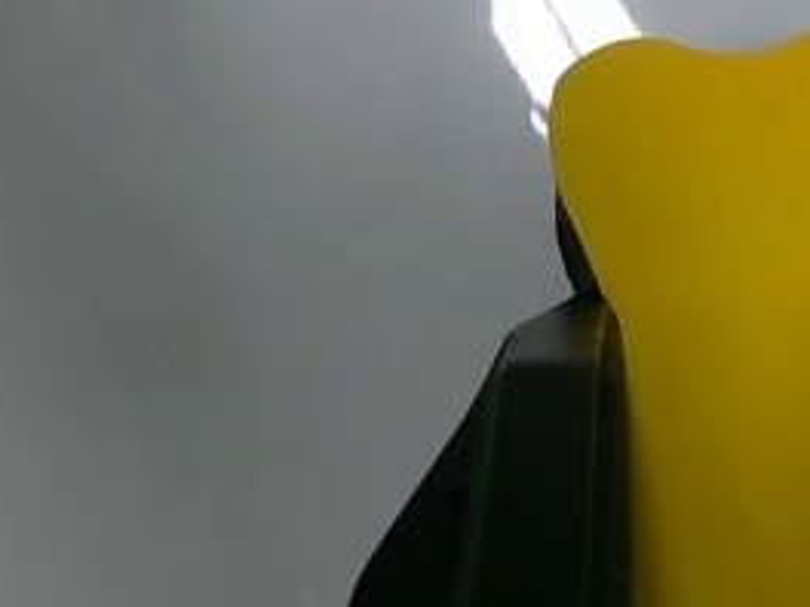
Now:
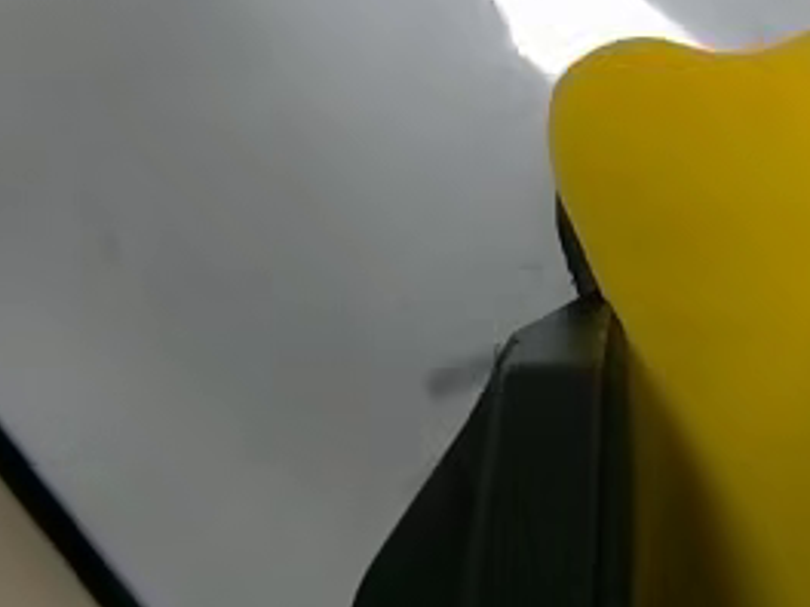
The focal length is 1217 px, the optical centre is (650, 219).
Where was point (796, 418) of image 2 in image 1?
moved
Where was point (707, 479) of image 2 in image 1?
moved
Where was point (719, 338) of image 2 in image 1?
moved
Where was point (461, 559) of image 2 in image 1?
on the gripper
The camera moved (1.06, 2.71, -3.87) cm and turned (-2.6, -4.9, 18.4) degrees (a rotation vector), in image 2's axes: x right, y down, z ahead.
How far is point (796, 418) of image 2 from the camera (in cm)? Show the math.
In image 1: it moved, so can't triangulate
Depth by eye ≈ 9.3 cm
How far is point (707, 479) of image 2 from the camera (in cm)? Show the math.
In image 1: it moved, so can't triangulate
Depth by eye ≈ 9.2 cm
